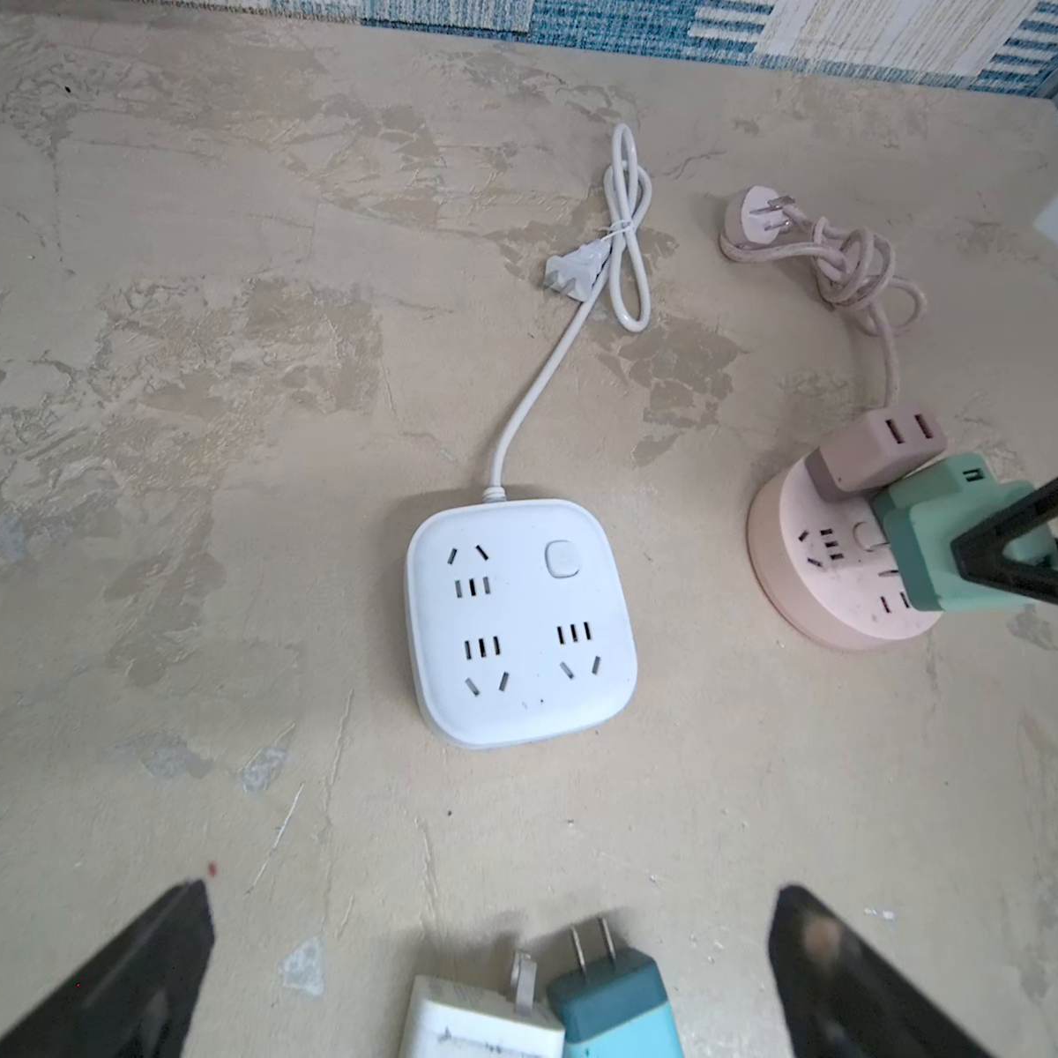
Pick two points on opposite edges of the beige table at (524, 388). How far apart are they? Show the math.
Real size ≈ 53.2 cm
Edge pixels: (524, 48), (524, 938)
Apparent size = 938 − 48 = 890 px
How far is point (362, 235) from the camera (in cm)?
35.7
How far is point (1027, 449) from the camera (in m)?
0.400
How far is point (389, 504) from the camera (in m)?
0.298
